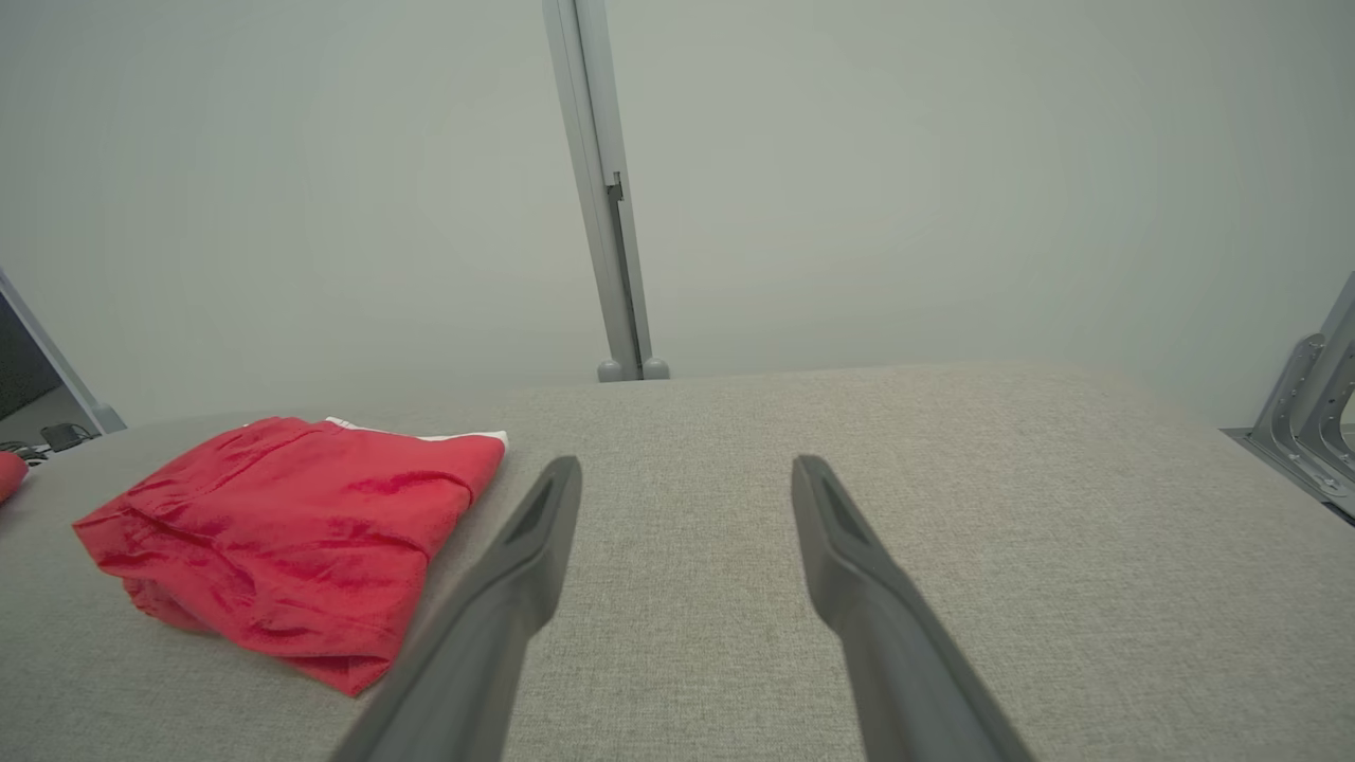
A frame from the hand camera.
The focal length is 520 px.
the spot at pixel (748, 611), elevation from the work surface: 0.0 cm
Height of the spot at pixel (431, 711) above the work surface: 15.3 cm
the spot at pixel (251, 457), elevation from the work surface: 5.3 cm
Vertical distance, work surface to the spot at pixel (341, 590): 2.9 cm
